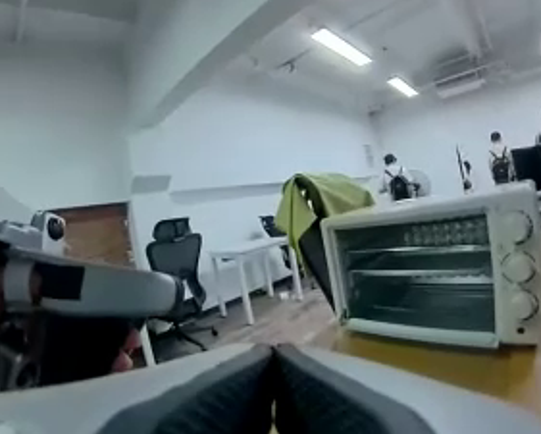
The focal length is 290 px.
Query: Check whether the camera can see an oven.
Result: yes
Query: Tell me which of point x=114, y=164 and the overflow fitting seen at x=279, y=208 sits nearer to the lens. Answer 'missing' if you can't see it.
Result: missing
